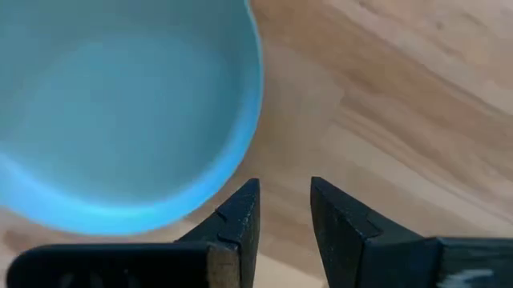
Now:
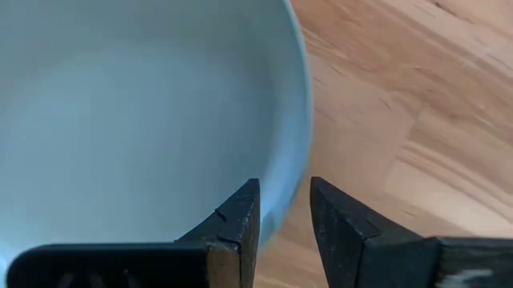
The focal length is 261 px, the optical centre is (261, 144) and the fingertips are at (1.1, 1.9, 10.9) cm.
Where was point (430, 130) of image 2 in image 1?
[357, 100]
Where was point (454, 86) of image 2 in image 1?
[374, 66]
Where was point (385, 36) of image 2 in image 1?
[322, 27]
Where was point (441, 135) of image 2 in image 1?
[366, 104]
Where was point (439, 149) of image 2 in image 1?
[365, 115]
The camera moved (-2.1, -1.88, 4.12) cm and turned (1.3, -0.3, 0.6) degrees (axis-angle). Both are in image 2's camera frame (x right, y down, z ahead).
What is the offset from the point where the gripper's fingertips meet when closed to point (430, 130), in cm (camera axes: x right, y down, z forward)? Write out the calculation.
In image 1: (357, 100)
Lens distortion: small
Corrected for the turn = (357, 100) rotated by (-1.3, 0.3, -0.6) degrees = (358, 105)
Parallax in x = 358 - 430 = -72 px
Pixels from centre = 358 - 261 = 97 px
Depth = (focal length × move right - pixels from centre × move ahead) / parallax = (261 × (-2.1) - 97 × 4.12) / (-72) = (-548.1 - 399.64) / (-72) = -947.74 / (-72) = 13.2 cm
Right of the camera = (x - centre x) × depth / focal length = (430 - 261) × 13.2 / 261 = 8.5 cm
Down from the camera = (y - centre y) × depth / focal length = (130 - 144) × 13.2 / 261 = -0.7 cm
Offset = (right, down, depth) - fingertips = (8.5, -0.7, 13.2) - (1.1, 1.9, 10.9) = (7.4, -2.6, 2.3) cm
Would the fingertips close on that exact spot? no
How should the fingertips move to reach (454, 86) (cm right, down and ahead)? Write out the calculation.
In image 1: (374, 66)
Lens distortion: small
Corrected for the turn = (374, 66) rotated by (-1.3, 0.3, -0.6) degrees = (374, 71)
Parallax in x = 374 - 454 = -80 px
Pixels from centre = 374 - 261 = 113 px
Depth = (focal length × move right - pixels from centre × move ahead) / parallax = (261 × (-2.1) - 113 × 4.12) / (-80) = (-548.1 - 465.56) / (-80) = -1013.66 / (-80) = 12.7 cm
Right of the camera = (x - centre x) × depth / focal length = (454 - 261) × 12.7 / 261 = 9.4 cm
Down from the camera = (y - centre y) × depth / focal length = (86 - 144) × 12.7 / 261 = -2.8 cm
Offset = (right, down, depth) - fingertips = (9.4, -2.8, 12.7) - (1.1, 1.9, 10.9) = (8.3, -4.7, 1.8) cm
Would the fingertips close on that exact spot? no
